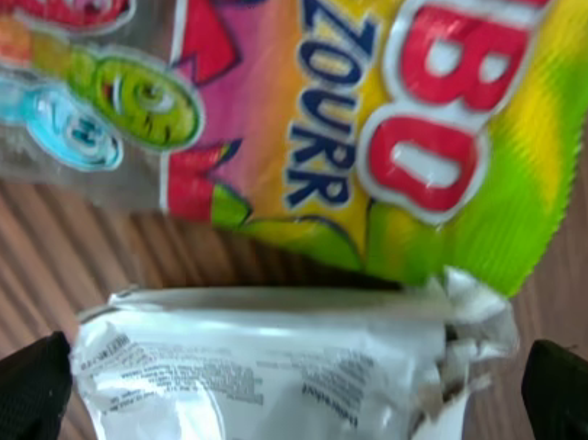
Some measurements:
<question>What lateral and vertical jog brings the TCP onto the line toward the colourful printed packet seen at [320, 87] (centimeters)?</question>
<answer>About 0.4 centimeters to the right and 5.3 centimeters up.</answer>
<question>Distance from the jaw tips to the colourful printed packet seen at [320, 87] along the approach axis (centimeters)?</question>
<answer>It's 0.9 centimeters.</answer>
